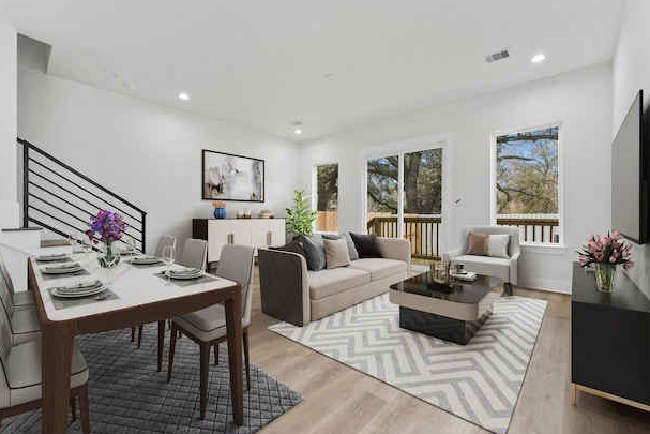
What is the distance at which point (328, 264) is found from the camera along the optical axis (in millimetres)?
3599

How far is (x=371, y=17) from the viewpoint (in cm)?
279

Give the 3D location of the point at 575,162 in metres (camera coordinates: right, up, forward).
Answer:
(3.16, 0.69, 3.85)

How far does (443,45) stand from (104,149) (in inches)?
189

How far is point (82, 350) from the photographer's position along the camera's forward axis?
239cm

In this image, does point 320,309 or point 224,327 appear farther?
point 320,309

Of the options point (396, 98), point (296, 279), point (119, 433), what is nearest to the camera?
point (119, 433)

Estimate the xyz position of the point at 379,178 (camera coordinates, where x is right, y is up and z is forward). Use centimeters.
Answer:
(108, 76, 609)

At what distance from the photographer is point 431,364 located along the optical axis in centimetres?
217

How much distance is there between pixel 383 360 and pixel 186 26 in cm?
341

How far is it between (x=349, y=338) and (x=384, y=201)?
3.78 meters

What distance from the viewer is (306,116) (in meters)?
5.64

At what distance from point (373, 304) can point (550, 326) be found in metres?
1.67

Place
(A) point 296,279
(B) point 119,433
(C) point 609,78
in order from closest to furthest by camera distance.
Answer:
1. (B) point 119,433
2. (A) point 296,279
3. (C) point 609,78

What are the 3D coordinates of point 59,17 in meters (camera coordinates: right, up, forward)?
(-2.42, 1.82, 2.84)

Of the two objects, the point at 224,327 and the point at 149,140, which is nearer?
the point at 224,327

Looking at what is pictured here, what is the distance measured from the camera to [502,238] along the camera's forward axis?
4075 millimetres

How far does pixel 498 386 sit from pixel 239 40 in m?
3.69

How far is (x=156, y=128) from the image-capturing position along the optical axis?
5118 mm

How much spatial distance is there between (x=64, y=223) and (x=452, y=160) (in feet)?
18.6

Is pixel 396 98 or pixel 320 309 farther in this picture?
pixel 396 98

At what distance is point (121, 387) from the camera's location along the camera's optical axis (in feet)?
6.24

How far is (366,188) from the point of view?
20.6 ft
